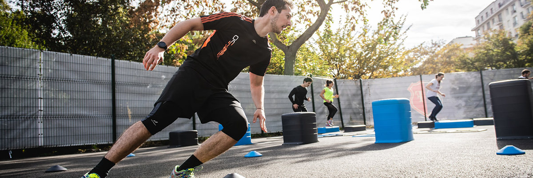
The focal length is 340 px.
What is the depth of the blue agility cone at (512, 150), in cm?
401.2
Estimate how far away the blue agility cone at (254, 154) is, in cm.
534.4
